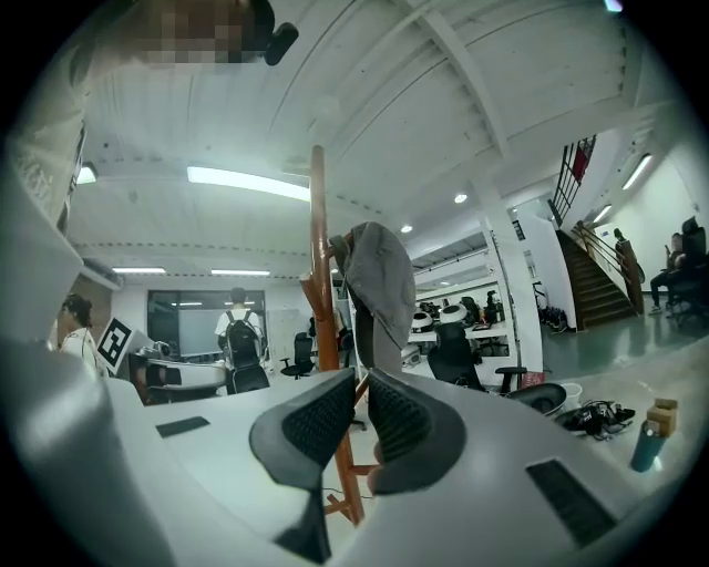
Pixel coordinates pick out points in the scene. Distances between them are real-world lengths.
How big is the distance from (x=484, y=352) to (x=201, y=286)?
272.10 inches

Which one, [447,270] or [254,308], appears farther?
[447,270]

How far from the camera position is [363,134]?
4.021ft

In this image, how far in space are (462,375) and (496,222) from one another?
1506 millimetres

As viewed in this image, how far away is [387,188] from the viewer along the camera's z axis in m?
2.02

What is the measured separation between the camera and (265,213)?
2.10m

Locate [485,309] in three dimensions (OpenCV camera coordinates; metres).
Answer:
(1.290, 0.227, 1.422)

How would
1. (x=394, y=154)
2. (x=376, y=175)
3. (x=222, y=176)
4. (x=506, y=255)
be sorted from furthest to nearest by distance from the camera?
1. (x=376, y=175)
2. (x=394, y=154)
3. (x=506, y=255)
4. (x=222, y=176)

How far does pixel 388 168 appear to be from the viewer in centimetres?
168.1

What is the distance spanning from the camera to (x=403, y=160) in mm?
1561

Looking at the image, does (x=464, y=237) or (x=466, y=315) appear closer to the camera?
(x=464, y=237)

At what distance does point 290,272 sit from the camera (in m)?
4.71

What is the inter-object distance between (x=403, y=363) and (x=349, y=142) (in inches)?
95.89

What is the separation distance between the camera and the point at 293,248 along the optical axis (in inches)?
132.02

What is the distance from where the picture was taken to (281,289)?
5092mm

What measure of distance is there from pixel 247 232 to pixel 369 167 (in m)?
2.16

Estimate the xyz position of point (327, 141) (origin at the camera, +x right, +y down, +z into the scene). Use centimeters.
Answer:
(-27.5, -135.5, 124.6)

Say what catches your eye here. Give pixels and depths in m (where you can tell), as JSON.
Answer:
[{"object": "grey cap", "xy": [377, 278], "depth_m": 0.217}, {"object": "pole", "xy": [322, 287], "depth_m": 0.270}, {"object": "backpack", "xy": [240, 337]}]
